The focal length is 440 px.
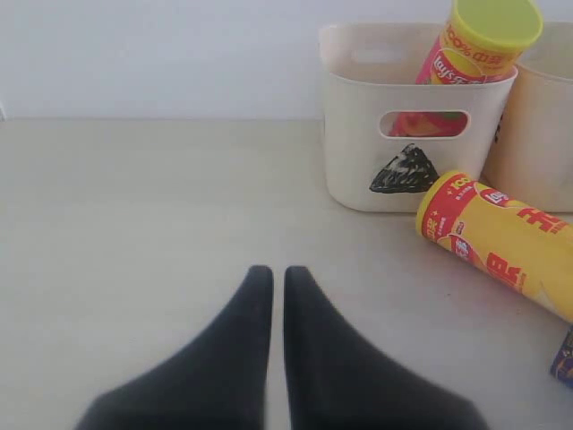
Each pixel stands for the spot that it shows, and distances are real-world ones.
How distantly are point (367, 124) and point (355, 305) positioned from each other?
0.538 ft

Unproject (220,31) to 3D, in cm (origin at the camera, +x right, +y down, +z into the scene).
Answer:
(-8.8, -22.5, 61.2)

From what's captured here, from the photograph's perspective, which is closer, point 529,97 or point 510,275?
point 510,275

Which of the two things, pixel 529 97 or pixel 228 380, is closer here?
pixel 228 380

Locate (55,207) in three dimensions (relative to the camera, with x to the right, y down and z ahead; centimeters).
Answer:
(-25.0, 1.4, 48.6)

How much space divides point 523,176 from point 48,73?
63.9cm

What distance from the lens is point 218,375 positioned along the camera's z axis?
6.4 cm

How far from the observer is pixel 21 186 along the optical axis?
0.521 m

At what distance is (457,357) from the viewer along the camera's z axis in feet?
1.061

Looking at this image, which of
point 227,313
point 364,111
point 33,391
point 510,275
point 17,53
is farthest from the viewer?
point 17,53

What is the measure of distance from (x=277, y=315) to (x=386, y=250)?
328 mm

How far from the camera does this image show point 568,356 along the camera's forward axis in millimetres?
296

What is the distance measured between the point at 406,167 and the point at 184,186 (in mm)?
254

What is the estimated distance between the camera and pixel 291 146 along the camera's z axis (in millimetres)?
607

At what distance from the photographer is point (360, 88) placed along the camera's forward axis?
0.388 meters

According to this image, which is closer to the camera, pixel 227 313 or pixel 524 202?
pixel 227 313

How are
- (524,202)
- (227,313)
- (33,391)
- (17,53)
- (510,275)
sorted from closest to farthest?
(227,313)
(33,391)
(510,275)
(524,202)
(17,53)

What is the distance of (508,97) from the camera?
436 millimetres

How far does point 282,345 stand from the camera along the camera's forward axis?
0.111m

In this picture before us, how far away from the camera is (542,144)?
16.75 inches

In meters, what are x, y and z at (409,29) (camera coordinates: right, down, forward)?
(0.165, -0.218, 0.586)

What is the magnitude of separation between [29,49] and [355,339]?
27.70 inches

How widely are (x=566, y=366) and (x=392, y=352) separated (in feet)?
0.371
